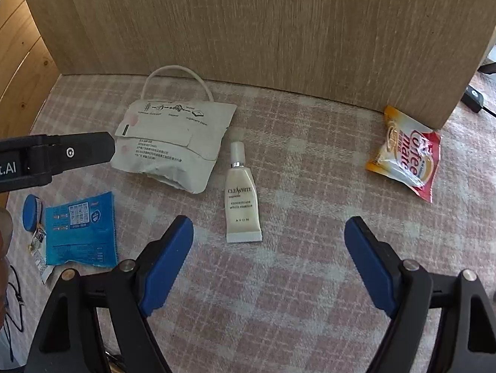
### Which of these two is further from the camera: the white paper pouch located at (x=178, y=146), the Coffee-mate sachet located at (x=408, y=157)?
Ranking the white paper pouch located at (x=178, y=146) and the Coffee-mate sachet located at (x=408, y=157) by depth, the farther comes out as the white paper pouch.

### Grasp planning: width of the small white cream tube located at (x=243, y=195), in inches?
The real width of the small white cream tube located at (x=243, y=195) is roughly 0.9 inches.

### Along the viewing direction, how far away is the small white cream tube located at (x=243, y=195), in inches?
The small white cream tube located at (x=243, y=195) appears at a camera distance of 6.0 inches.

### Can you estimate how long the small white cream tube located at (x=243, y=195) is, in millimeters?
The estimate for the length of the small white cream tube located at (x=243, y=195) is 70 millimeters.

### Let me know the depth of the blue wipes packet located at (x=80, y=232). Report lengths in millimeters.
Along the camera's viewing axis, the blue wipes packet located at (x=80, y=232) is 153 millimeters out.

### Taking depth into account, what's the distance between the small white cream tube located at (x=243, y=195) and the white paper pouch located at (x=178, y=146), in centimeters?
The actual distance between the small white cream tube located at (x=243, y=195) and the white paper pouch located at (x=178, y=146) is close to 6.6 centimeters.

